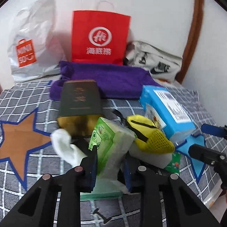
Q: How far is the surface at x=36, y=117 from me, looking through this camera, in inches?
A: 8.3 in
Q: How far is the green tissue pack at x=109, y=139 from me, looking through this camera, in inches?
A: 3.9 in
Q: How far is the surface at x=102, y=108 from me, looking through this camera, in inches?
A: 7.1 in
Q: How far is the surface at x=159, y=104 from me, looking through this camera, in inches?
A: 9.1 in
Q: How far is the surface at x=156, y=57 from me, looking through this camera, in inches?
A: 17.3 in
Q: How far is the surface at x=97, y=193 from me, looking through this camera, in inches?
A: 4.7 in
